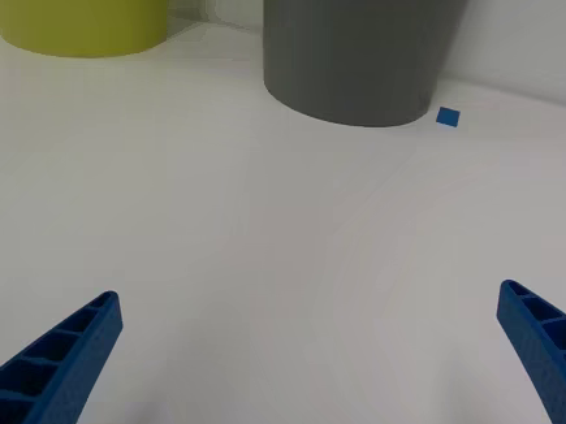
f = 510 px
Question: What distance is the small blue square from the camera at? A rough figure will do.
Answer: Maybe 46 centimeters.

